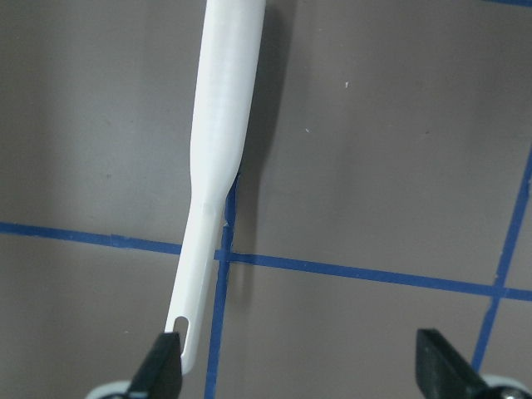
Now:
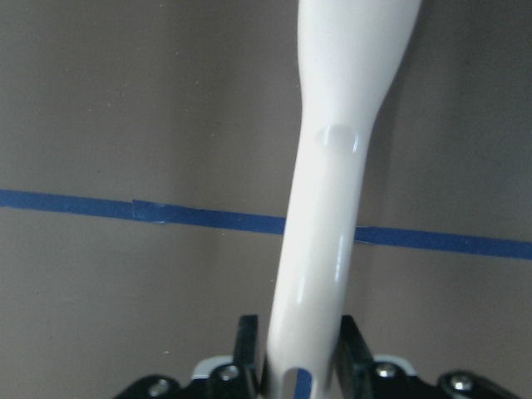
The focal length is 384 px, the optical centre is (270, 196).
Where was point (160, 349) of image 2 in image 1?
[122, 330]
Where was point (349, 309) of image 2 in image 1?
[240, 305]
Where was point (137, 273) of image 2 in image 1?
[111, 279]
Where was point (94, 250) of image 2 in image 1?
[85, 264]
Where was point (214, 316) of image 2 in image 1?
[157, 308]
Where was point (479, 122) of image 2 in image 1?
[305, 196]
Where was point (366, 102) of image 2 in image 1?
[223, 190]
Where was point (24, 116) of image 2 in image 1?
[52, 185]
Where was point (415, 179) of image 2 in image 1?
[272, 227]
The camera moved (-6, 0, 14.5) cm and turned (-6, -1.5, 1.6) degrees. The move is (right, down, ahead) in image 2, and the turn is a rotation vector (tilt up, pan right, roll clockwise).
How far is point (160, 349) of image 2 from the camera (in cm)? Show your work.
Match in image 1: (122, 330)
Lens distortion: small
Without the rotation = (122, 330) rotated by (6, 1.5, -1.6) degrees = (141, 289)
Parallax in y = 289 - 349 = -60 px
Pixels from centre = 289 - 196 = 93 px
Depth = (focal length * move down - pixels from centre * move ahead) / parallax = (384 * 0 - 93 * 14.5) / (-60) = (0 - 1348.5) / (-60) = -1348.5 / (-60) = 22.5 cm
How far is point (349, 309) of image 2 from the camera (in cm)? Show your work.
Match in image 1: (240, 305)
Lens distortion: small
Without the rotation = (240, 305) rotated by (6, 1.5, -1.6) degrees = (253, 263)
Parallax in x = 253 - 349 = -96 px
Pixels from centre = 253 - 270 = -17 px
Depth = (focal length * move right - pixels from centre * move ahead) / parallax = (384 * (-6) - (-17) * 14.5) / (-96) = (-2304 - (-246.5)) / (-96) = -2057.5 / (-96) = 21.4 cm
